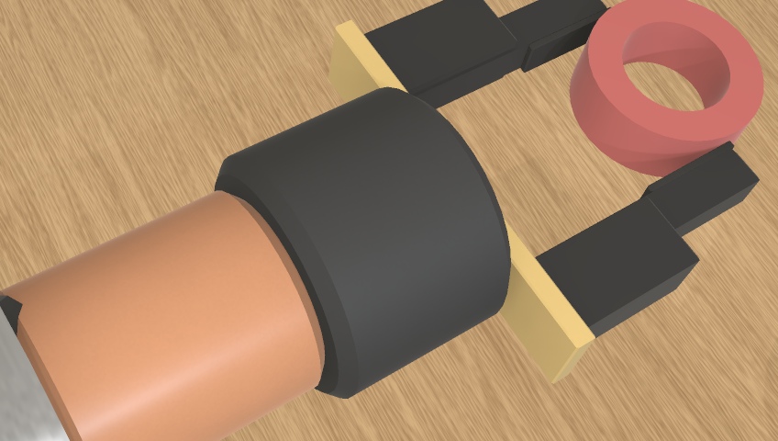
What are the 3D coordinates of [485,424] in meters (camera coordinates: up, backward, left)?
(-0.248, -1.333, -0.118)

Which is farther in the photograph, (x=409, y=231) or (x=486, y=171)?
(x=486, y=171)

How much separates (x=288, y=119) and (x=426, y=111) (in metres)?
1.28

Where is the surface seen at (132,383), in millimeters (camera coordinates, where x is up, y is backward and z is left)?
(-34, -231, 54)

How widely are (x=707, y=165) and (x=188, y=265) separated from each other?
0.482ft

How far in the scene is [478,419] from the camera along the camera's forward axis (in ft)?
4.38

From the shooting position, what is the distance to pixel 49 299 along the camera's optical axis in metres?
0.23

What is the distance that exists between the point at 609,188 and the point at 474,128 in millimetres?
204

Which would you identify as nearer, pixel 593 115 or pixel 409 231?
pixel 409 231

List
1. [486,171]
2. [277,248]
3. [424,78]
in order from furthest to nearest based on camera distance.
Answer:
[486,171] → [424,78] → [277,248]

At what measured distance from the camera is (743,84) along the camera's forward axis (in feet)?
1.03

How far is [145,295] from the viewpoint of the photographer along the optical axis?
23.6 centimetres

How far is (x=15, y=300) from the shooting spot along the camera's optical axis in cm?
23.0

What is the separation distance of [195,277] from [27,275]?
125.6cm

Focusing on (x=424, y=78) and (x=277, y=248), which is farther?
(x=424, y=78)

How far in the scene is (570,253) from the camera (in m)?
0.28

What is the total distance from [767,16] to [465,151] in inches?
59.10

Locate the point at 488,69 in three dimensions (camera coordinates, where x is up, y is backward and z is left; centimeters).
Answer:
(4.3, -31.3, -2.8)

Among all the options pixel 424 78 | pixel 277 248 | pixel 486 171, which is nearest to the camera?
pixel 277 248

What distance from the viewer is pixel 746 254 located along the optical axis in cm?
144.5

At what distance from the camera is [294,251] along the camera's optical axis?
245mm

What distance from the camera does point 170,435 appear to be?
0.782 ft

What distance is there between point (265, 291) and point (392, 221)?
33 millimetres
